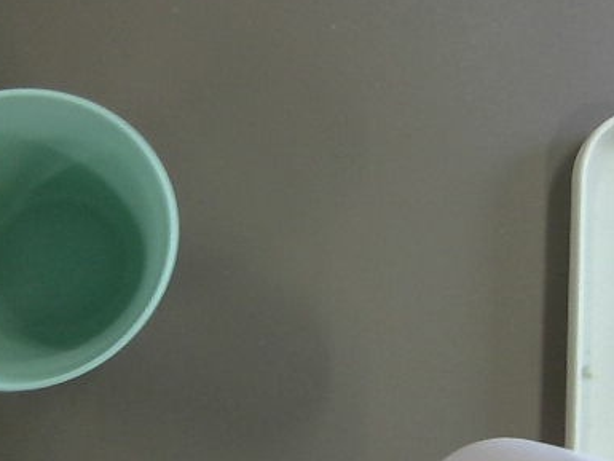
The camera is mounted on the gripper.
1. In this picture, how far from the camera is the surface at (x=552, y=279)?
Approximately 315 millimeters.
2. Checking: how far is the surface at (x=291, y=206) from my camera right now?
Approximately 296 millimeters.
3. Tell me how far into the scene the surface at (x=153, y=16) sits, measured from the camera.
Approximately 294 millimeters.
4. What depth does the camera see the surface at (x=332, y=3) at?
Approximately 310 millimeters.
